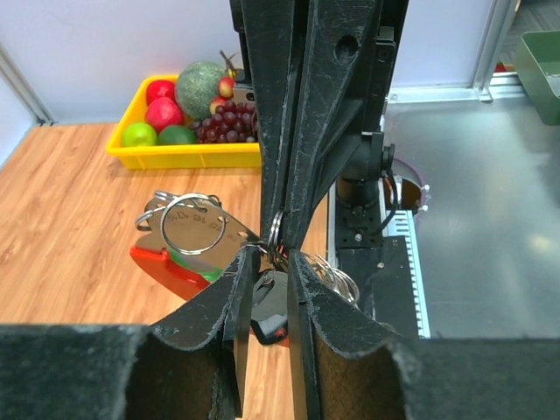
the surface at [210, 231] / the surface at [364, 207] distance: 484 mm.
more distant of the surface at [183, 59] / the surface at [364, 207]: The surface at [183, 59].
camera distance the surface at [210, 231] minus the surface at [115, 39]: -641 mm.
